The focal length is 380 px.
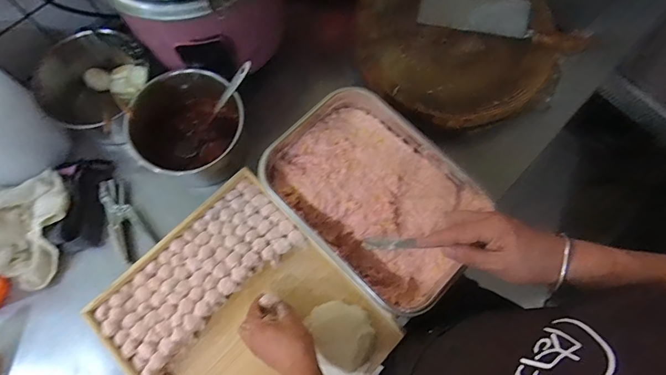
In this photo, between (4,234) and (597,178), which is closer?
(4,234)

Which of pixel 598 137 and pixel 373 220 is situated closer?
pixel 373 220

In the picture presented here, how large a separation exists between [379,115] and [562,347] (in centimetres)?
45.8

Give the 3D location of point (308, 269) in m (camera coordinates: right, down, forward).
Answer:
(-0.042, 0.142, 0.656)

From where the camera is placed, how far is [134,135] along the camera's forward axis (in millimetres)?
632

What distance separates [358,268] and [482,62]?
453 millimetres

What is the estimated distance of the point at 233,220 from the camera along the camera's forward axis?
2.141 feet

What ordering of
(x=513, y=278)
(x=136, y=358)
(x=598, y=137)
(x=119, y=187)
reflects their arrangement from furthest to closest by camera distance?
(x=598, y=137) > (x=119, y=187) > (x=136, y=358) > (x=513, y=278)

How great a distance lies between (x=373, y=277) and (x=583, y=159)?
119.4 cm

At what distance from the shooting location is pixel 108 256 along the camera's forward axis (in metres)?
0.67

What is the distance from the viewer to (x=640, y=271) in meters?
0.38

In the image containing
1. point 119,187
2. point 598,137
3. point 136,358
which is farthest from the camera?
point 598,137

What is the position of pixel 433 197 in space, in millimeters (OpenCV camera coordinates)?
(164, 17, 616)

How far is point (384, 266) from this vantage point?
24.19 inches

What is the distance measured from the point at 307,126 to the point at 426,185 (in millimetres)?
228

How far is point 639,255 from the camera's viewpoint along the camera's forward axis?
1.283 ft

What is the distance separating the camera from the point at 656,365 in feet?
0.95

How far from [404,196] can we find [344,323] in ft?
0.74

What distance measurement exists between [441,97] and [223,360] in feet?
1.94

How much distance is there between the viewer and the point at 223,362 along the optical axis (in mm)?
626

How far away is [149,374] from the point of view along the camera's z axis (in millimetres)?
575

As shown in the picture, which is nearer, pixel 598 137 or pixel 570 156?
pixel 598 137

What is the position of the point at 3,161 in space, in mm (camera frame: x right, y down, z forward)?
(-541, -42, 622)
